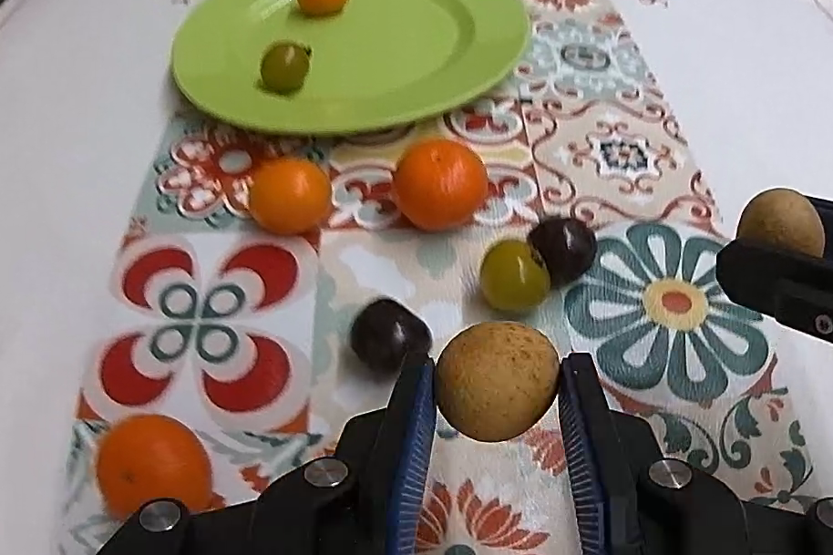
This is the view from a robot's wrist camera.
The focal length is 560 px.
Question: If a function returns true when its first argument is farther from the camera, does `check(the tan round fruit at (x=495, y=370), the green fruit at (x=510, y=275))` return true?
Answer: no

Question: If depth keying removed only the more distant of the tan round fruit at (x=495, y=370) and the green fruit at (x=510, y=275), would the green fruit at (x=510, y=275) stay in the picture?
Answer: no

